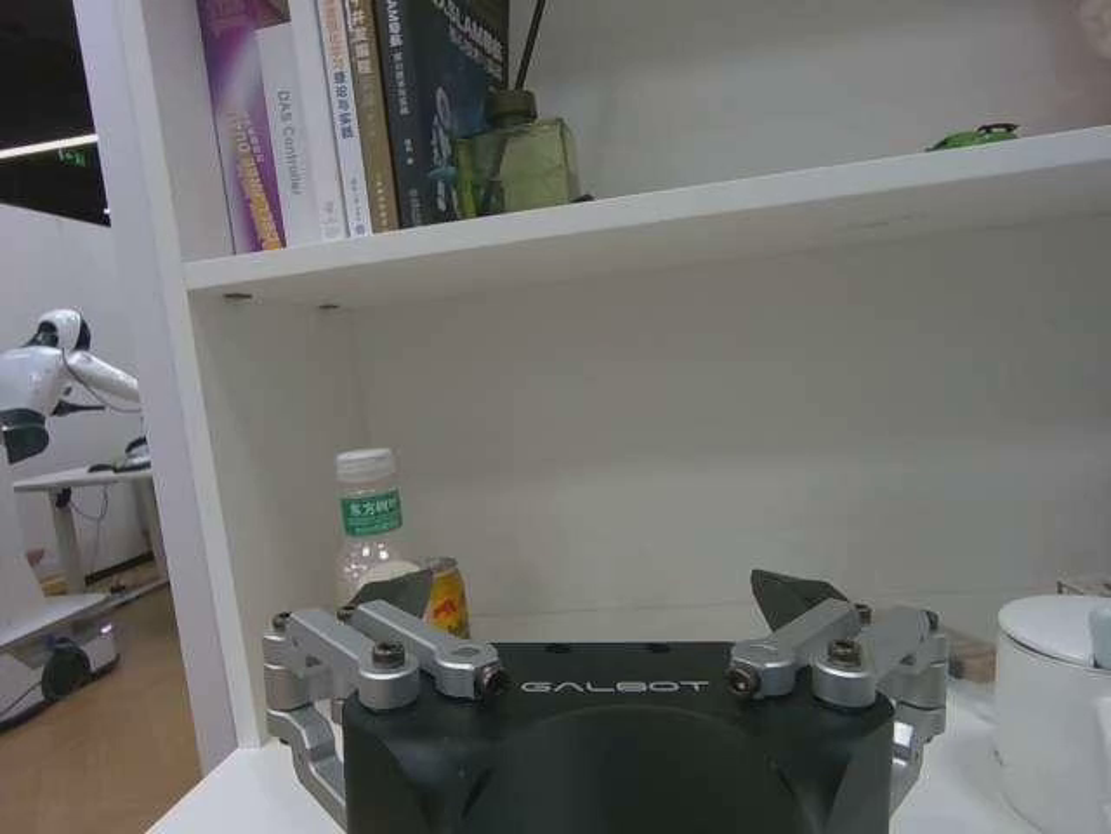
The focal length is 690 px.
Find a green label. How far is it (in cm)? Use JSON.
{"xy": [372, 513], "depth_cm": 47.4}
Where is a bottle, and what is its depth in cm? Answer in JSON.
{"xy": [514, 165], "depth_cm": 52.8}
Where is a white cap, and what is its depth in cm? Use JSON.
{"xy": [360, 464], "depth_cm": 47.5}
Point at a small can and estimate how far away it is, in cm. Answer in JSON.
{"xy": [453, 615], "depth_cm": 56.2}
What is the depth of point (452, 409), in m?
0.684
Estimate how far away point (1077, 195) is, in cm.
46.7
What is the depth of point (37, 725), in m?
2.268
